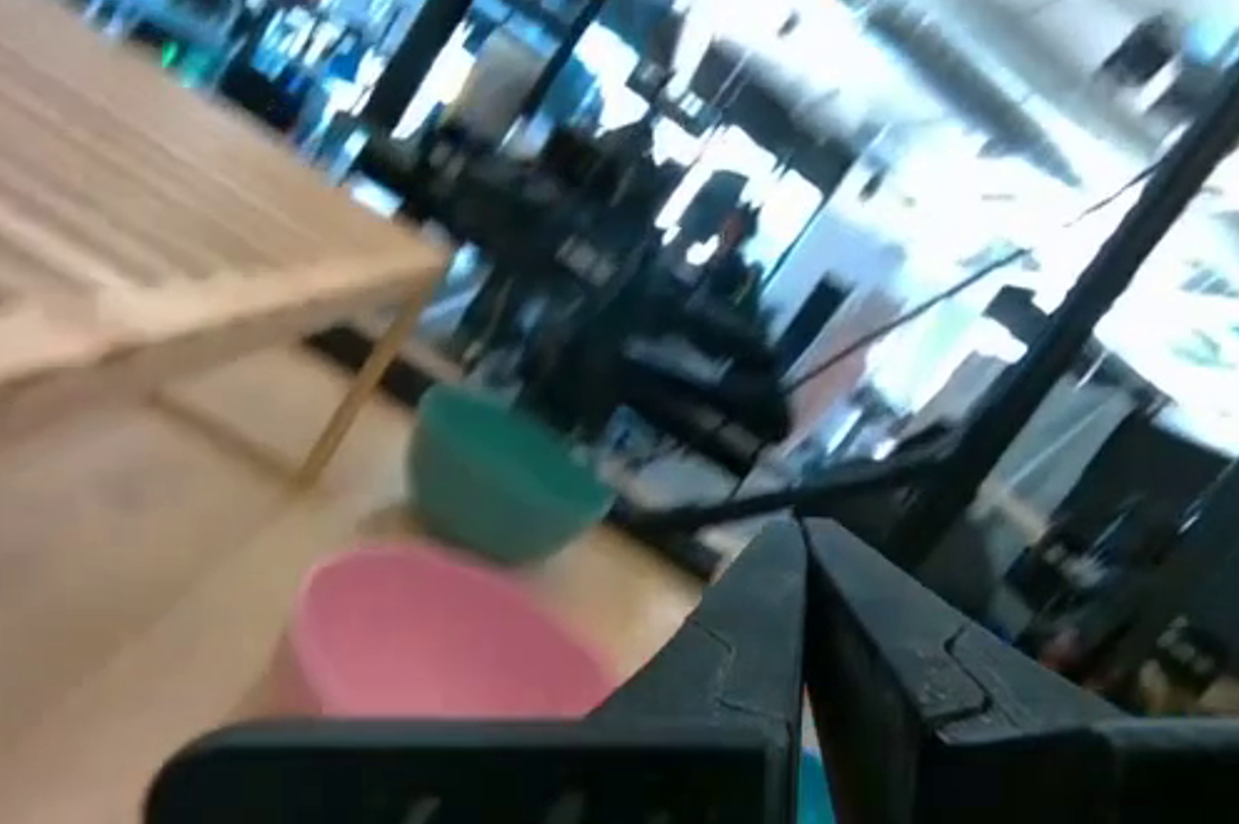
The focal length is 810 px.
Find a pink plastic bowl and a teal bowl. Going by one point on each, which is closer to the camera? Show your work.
Pink plastic bowl: at (418, 640), depth ~ 35.8 cm
Teal bowl: at (508, 500), depth ~ 49.1 cm
Depths: 35.8 < 49.1
Closer to the camera: pink plastic bowl
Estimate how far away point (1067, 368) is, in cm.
75.5
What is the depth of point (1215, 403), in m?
3.929
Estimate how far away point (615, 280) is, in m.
0.656
